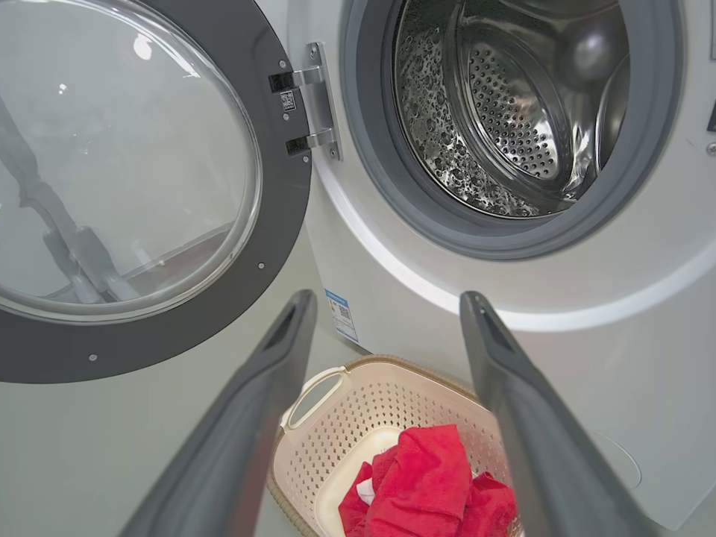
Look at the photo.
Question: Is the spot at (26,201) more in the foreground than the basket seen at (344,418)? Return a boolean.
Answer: true

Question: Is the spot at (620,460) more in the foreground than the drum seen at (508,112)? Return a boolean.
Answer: true

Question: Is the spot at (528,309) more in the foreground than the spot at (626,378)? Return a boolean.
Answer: false

